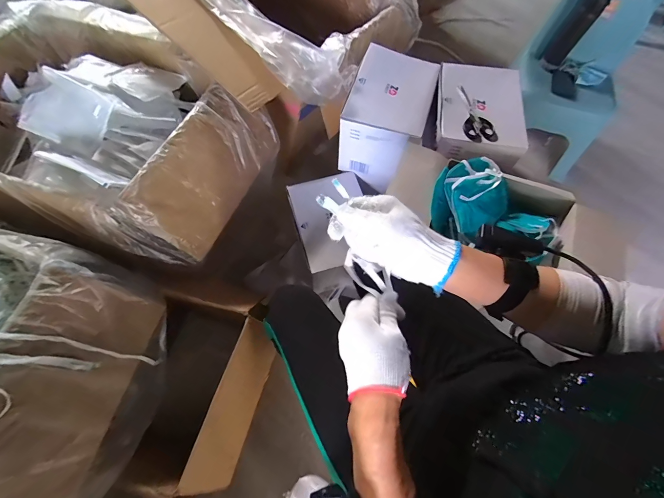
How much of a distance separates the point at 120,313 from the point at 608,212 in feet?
6.286

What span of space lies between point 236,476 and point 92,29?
121.9 centimetres

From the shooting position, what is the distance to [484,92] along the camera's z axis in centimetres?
79.0

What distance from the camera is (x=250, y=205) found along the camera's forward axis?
1.194 meters

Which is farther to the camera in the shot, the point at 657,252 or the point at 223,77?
the point at 657,252

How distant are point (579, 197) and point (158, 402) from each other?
72.23 inches

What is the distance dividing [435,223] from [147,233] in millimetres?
574

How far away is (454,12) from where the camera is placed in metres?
1.836

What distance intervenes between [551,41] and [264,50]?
3.747 feet

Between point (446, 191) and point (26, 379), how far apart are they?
0.769 metres

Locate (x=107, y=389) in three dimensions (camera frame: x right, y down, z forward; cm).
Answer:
(-39.4, 24.7, 53.7)

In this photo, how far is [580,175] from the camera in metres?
1.387

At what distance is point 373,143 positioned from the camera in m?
0.736

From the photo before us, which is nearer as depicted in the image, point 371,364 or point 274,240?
point 371,364

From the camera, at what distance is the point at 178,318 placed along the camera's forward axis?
0.812 metres

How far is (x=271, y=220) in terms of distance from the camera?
4.073 ft

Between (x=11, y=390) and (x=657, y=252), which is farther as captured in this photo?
(x=657, y=252)

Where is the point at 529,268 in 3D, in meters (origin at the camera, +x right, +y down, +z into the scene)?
(0.218, 0.021, 0.338)

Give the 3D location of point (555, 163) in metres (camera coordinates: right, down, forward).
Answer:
(0.990, -0.377, 1.356)

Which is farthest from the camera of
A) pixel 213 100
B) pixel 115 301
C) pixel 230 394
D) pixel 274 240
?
pixel 274 240

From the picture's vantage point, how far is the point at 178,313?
2.683 feet

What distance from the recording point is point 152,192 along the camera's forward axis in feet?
1.976

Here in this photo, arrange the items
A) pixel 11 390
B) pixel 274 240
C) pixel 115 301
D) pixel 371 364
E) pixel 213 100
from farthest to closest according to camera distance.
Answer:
pixel 274 240 → pixel 213 100 → pixel 115 301 → pixel 11 390 → pixel 371 364
